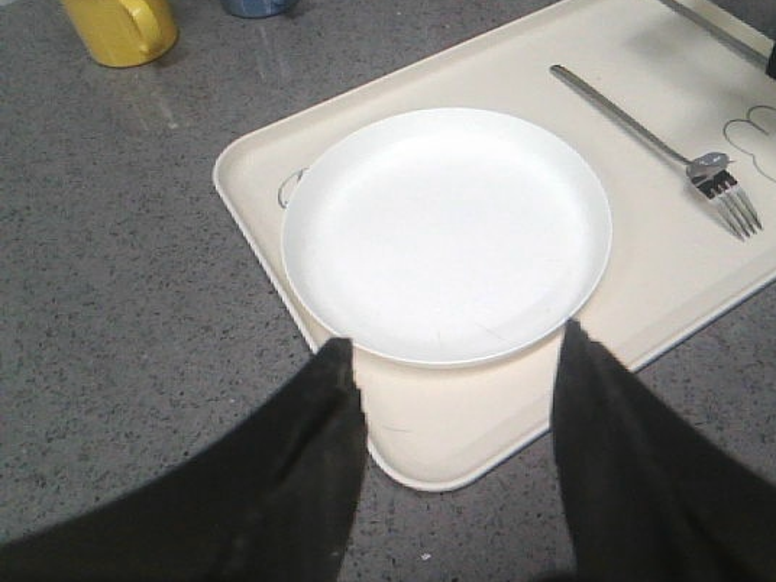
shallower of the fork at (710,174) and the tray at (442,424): tray
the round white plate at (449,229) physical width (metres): 0.181
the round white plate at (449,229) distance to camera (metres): 0.412
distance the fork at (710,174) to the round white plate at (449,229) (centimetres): 15.6
